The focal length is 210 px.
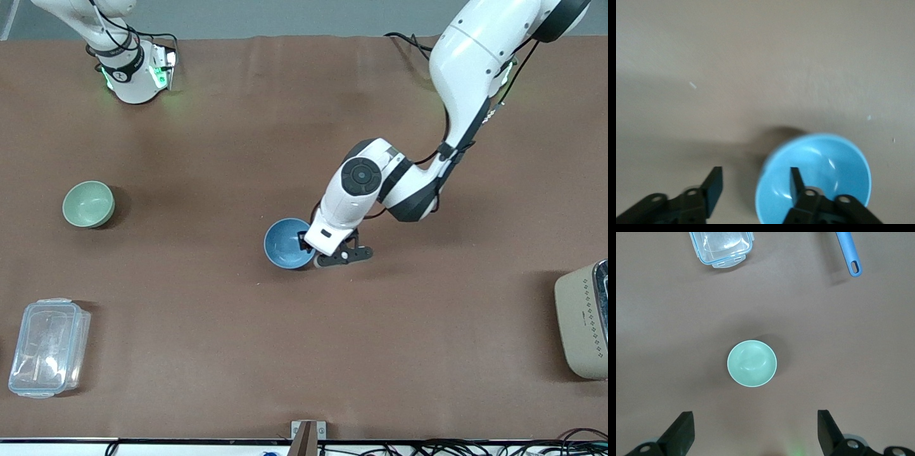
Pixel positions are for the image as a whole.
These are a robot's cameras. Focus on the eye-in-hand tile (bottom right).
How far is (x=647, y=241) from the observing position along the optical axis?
1.763ft

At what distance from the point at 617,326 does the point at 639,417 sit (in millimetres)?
284

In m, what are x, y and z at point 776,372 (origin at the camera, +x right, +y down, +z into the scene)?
(0.034, 0.085, 0.630)

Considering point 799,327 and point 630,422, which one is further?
point 630,422

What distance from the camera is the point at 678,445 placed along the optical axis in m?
0.126

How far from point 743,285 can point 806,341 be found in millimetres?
238

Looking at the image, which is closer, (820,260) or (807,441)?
(820,260)

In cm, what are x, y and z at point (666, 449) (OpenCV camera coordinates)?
(-5.3, 5.7, 11.5)

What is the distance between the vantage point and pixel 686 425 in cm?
13.9

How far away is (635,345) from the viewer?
0.603m

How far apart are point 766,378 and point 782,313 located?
0.190m

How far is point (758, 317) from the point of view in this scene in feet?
1.937

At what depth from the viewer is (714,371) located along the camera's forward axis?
2.051 feet

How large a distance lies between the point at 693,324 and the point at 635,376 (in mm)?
240

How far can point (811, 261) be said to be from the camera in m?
0.555

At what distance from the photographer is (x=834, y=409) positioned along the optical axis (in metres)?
0.663

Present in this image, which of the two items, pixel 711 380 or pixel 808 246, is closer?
pixel 808 246
